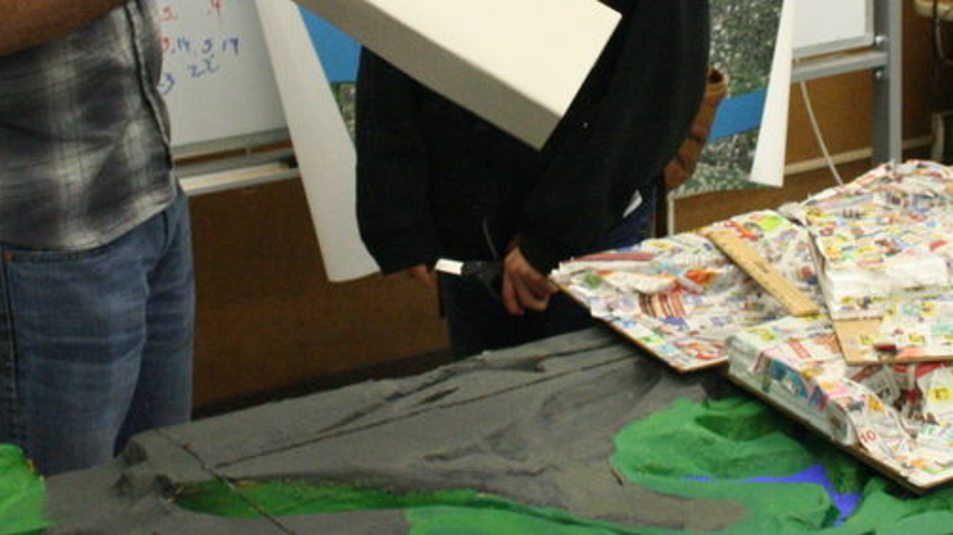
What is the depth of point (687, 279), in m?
1.730
